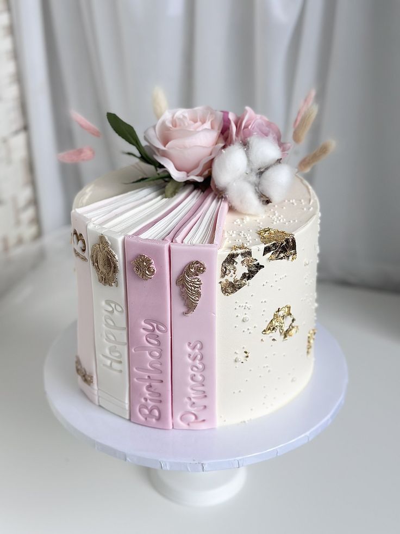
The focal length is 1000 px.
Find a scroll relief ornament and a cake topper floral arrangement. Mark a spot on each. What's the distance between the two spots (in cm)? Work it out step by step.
Scroll relief ornament: at (191, 284), depth ~ 74.8 cm
Cake topper floral arrangement: at (217, 151), depth ~ 81.5 cm
Offset across the image ~ 10.9 cm
Depth offset = 81.5 - 74.8 = 6.7 cm
Distance = sqrt(offset across the image**2 + depth offset**2) = sqrt(10.9**2 + 6.7**2) = 12.8 cm
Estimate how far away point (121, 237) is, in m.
0.754
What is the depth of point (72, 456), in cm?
95.1
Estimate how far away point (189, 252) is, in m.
0.742
